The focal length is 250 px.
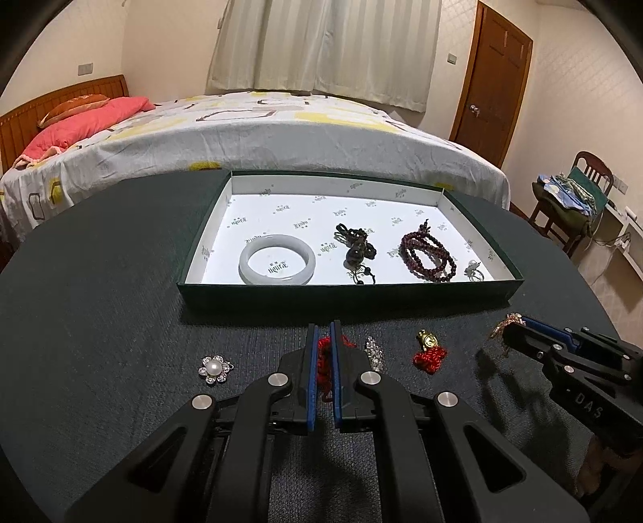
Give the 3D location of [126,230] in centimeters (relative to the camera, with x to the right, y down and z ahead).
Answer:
(-26.1, -5.1, 24.3)

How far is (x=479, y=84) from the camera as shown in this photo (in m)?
1.378

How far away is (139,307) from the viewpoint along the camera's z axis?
0.166 meters

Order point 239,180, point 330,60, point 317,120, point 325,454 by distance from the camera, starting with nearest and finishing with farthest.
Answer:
point 325,454 → point 239,180 → point 317,120 → point 330,60

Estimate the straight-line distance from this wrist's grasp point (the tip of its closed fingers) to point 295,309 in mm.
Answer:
51

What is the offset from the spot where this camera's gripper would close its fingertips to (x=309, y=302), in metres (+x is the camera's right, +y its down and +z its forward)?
(-0.011, -0.011, 0.043)

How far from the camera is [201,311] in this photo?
0.169m

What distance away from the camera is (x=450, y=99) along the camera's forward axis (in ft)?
5.054

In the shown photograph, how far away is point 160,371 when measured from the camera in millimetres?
132

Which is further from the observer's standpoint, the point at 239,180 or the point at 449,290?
the point at 239,180

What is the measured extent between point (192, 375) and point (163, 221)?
0.221 metres

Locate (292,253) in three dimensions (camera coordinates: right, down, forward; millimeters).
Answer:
(-31, -15, 236)

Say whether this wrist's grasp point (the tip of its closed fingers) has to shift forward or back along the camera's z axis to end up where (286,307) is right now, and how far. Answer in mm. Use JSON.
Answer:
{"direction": "forward", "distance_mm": 44}

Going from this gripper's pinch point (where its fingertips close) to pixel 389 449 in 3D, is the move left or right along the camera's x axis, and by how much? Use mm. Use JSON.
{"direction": "right", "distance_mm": 16}

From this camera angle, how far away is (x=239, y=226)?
0.857ft

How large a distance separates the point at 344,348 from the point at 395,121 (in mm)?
957

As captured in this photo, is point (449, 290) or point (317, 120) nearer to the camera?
point (449, 290)

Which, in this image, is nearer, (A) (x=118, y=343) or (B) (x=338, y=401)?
(B) (x=338, y=401)

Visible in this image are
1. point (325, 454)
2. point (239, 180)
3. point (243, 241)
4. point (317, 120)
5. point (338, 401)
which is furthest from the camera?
point (317, 120)

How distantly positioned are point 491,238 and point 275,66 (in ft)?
5.811

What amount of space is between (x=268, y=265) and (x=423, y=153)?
480 millimetres

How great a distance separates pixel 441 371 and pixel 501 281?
11.0 centimetres

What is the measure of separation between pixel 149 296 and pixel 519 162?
2.909 metres

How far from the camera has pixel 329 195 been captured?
0.337 metres

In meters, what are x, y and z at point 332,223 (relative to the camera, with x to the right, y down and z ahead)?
(0.009, -0.054, 0.286)

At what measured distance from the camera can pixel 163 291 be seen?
18.4 centimetres

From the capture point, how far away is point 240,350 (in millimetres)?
157
